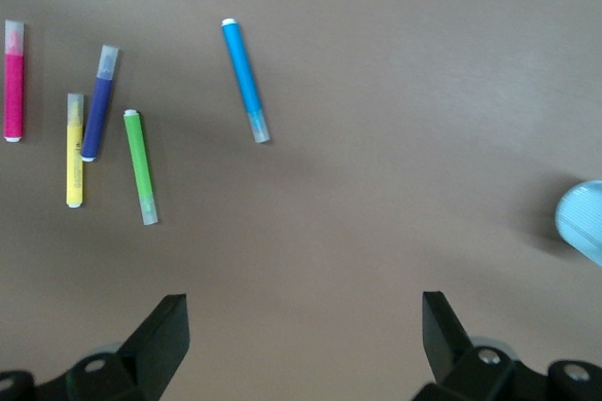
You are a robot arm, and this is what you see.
fingertips to the blue pen located at (108,53) under 0.8 meters?
Answer:
yes
Tool tip moves 0.2 meters along its heading. Still short of the yellow pen located at (74,100) afterwards?
Answer:
yes
Is the yellow pen located at (74,100) to the gripper's left or to its right?
Answer:
left
How far forward until the jaws are level with the blue marker located at (229,26)? Round it.
Answer:
about 0.27 meters
Estimate how far the blue marker located at (229,26) sits to the left or right of the gripper tips. Round it.
Answer:
left 0.09 meters
